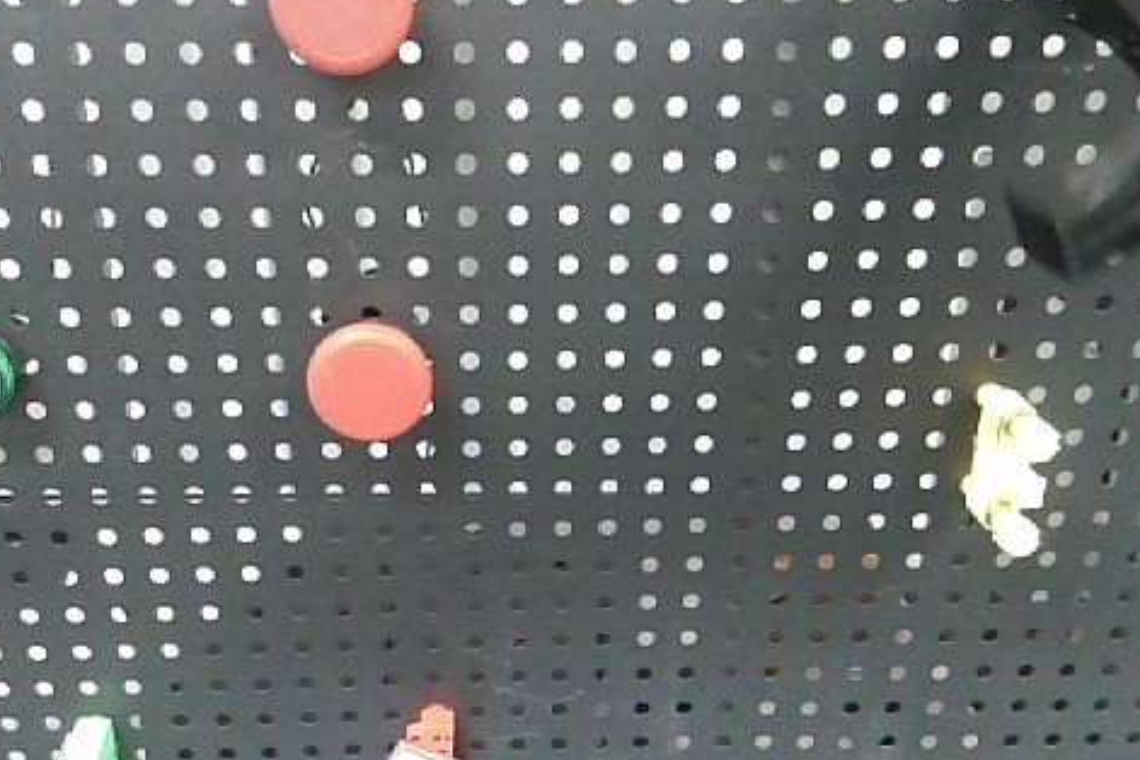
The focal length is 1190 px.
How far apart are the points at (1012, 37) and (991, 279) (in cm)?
7.3
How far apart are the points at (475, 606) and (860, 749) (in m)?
0.162
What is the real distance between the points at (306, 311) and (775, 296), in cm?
15.0
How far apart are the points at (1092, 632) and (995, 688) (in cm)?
4.0
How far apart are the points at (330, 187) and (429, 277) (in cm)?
4.1
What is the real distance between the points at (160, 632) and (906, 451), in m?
0.271
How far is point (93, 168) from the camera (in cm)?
36.1
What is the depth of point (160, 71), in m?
0.348
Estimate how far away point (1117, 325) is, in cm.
39.3
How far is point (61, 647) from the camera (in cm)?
43.3
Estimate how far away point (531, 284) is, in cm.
37.9
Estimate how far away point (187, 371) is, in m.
0.386
